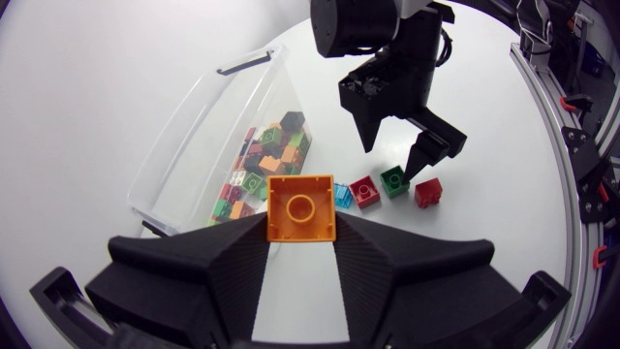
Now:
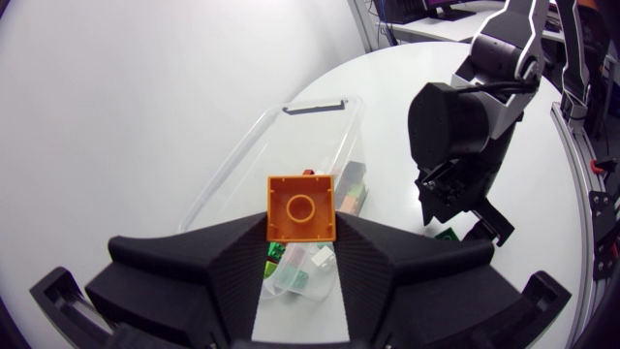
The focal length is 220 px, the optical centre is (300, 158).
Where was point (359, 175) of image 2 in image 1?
[298, 124]
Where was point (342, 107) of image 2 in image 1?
[268, 58]
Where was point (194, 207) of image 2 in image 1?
[139, 176]
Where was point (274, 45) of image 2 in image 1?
[218, 17]
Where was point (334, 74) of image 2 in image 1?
[282, 37]
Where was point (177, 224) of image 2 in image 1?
[143, 206]
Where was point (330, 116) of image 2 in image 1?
[259, 69]
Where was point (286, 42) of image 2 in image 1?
[230, 12]
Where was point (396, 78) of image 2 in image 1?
hidden
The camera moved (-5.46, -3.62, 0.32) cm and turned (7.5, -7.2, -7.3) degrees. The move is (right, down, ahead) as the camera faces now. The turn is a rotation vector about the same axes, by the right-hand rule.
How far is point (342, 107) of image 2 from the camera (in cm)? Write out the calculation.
Same point in image 1: (268, 58)
Lens distortion: too large to triangulate
Depth by eye ≈ 32.7 cm
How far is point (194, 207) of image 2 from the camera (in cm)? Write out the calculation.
Same point in image 1: (139, 176)
Lens distortion: too large to triangulate
Depth by eye ≈ 27.6 cm
